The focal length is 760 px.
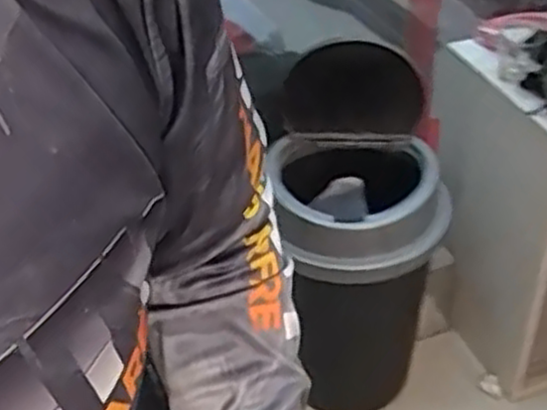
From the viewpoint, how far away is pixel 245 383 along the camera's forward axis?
44.8cm

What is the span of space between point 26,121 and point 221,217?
0.198 m

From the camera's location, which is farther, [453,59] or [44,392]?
[453,59]

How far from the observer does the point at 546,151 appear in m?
1.269

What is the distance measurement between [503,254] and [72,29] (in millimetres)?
1431

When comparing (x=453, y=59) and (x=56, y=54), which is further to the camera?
(x=453, y=59)

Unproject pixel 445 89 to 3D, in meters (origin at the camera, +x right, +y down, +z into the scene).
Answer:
(0.362, -0.243, 1.594)

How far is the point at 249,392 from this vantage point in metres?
0.453

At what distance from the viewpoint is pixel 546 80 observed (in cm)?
132.9

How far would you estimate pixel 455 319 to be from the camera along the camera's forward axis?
70.83 inches

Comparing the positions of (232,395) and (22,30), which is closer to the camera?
(22,30)

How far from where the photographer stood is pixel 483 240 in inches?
63.27

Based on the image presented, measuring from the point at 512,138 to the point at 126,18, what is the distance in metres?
1.228

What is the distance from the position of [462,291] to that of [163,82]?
1581mm

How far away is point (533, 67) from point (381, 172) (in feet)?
1.165

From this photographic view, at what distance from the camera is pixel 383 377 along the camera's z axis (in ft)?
5.172

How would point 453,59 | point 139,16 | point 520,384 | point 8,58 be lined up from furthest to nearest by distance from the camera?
point 520,384 → point 453,59 → point 139,16 → point 8,58

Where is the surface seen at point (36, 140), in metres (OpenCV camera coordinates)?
(-0.069, -0.019, 0.226)

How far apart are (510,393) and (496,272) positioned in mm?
314

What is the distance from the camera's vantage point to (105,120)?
24.3cm

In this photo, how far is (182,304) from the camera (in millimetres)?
452

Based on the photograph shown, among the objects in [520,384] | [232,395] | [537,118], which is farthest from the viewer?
[520,384]

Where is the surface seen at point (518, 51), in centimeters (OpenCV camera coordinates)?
(44.7, -28.0, 137.5)
